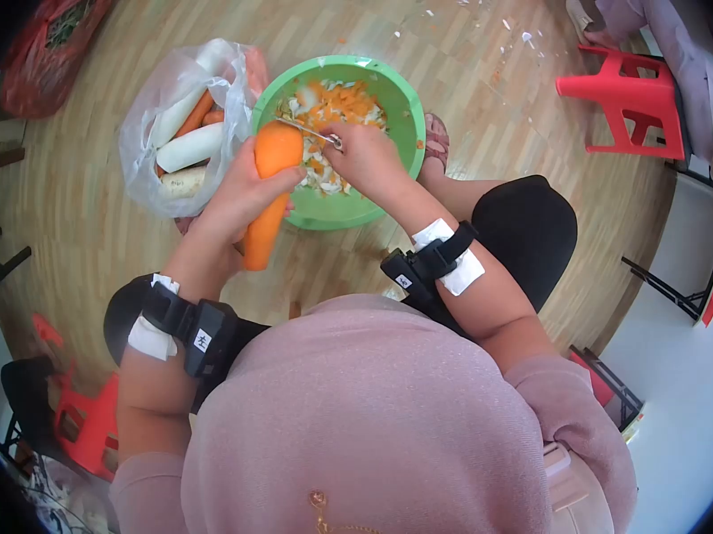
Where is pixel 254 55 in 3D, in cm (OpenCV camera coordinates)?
(-21.5, -42.8, 40.6)

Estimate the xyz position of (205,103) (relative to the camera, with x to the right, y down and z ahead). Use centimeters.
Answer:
(-32.5, -34.3, 43.9)

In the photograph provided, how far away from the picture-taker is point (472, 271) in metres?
0.254

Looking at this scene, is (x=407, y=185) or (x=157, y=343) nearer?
(x=157, y=343)

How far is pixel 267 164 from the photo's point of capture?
0.810 feet

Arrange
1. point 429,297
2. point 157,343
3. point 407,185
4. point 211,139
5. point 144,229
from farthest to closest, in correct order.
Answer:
point 144,229 → point 211,139 → point 429,297 → point 407,185 → point 157,343

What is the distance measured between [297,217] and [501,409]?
46.6 centimetres

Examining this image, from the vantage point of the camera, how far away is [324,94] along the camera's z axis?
1.622ft

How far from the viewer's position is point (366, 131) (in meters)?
0.262

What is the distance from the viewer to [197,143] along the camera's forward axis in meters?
0.437

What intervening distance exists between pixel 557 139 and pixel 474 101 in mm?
405

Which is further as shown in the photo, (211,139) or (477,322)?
(211,139)

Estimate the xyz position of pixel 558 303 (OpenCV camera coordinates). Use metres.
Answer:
(0.977, 0.182, 1.065)

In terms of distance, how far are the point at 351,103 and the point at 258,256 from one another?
0.426 meters

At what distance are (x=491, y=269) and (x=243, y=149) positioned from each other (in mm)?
287

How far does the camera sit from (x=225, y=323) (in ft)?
0.679

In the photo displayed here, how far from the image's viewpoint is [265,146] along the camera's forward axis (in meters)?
0.245

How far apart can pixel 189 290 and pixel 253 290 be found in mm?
499

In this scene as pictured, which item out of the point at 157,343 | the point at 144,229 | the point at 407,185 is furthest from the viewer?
the point at 144,229

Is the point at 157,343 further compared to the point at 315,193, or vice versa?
the point at 315,193

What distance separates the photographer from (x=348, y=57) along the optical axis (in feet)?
1.322

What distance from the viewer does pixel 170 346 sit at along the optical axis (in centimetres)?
18.7

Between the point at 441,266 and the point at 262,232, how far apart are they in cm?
19.1
